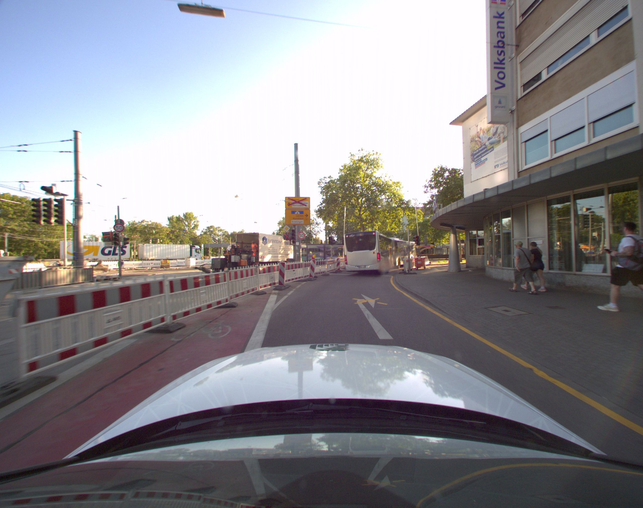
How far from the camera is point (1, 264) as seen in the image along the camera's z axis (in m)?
7.29

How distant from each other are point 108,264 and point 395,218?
126 feet

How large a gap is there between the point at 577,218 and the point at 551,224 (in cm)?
64

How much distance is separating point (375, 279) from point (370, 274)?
10.8 feet

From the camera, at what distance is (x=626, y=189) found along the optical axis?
6.58 metres

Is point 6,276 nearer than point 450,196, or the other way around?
point 6,276

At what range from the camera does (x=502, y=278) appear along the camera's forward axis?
405 inches

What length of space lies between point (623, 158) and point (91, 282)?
21.1 metres

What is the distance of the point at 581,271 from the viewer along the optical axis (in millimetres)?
7170

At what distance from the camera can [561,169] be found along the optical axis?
5.80m

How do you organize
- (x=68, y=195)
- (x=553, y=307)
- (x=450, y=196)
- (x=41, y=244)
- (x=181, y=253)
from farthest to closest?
(x=41, y=244) > (x=181, y=253) > (x=450, y=196) > (x=68, y=195) > (x=553, y=307)

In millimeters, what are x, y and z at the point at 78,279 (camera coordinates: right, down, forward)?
(-12925, 1382, 12543)

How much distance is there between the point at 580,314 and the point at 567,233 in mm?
4099

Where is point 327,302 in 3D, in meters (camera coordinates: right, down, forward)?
(0.03, 1.55, 7.54)

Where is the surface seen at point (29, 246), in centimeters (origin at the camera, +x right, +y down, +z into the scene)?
(-8070, -162, 6541)

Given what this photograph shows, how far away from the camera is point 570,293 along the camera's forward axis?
23.4ft

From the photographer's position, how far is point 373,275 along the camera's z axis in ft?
56.1

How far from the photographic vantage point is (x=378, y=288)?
35.4ft

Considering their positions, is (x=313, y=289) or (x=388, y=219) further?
(x=388, y=219)

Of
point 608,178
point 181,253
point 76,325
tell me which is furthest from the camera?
point 181,253

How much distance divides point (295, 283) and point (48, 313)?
30.9 ft

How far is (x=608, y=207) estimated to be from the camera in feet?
22.0

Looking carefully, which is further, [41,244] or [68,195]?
[41,244]
